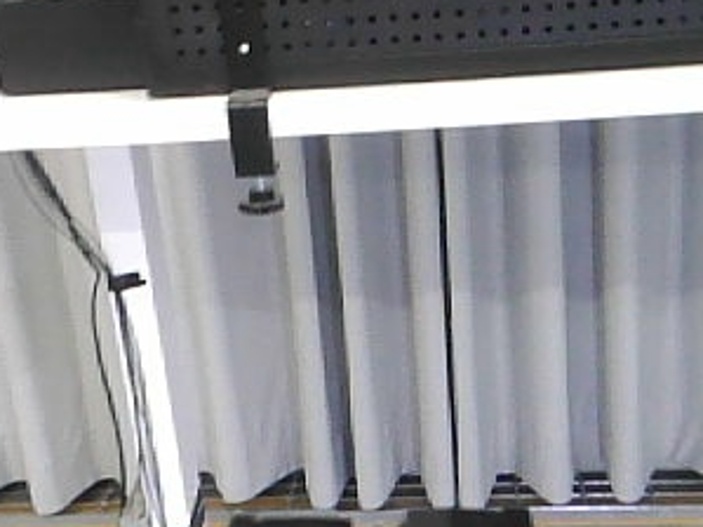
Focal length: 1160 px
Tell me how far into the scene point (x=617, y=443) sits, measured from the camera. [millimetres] 1708 mm, roughly.
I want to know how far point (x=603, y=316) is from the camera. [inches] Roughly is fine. The depth is 65 in.
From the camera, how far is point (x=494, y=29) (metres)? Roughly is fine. 0.83 m or so.
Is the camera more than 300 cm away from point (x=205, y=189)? Nope
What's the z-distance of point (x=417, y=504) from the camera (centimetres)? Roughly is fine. About 174 cm.
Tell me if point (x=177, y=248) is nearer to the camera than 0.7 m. Nope
